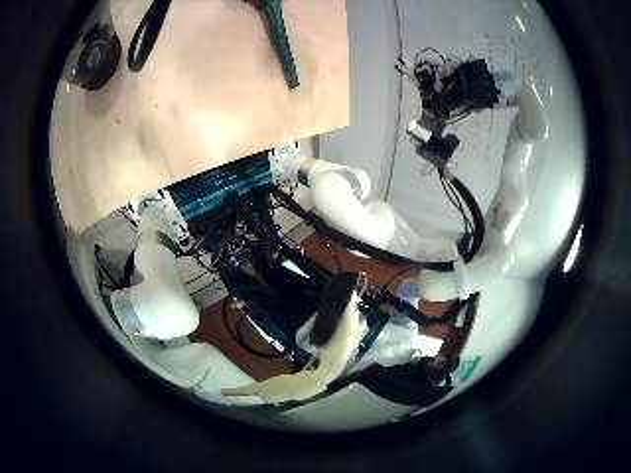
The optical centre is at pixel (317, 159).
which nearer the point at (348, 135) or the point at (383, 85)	The point at (383, 85)
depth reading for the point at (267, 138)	16.8 inches
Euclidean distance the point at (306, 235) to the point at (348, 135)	49.6 inches
